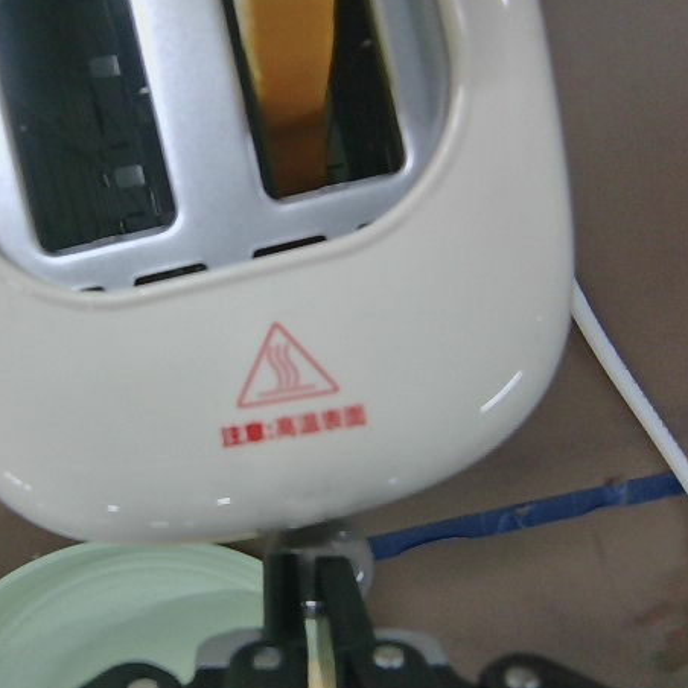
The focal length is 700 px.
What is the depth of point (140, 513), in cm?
12.8
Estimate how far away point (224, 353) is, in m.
0.124
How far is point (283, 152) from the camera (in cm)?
13.8
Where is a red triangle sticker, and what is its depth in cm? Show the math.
Pixel: (286, 375)
Opposite edges: (257, 405), (309, 354)
Size in pixels = sqrt((309 - 257)^2 + (405 - 354)^2) = 73 px
Physical size ≈ 1.3 cm
Distance from the camera = focal length * physical size / size in pixels = 700 * 1.3 / 73 = 12.5 cm
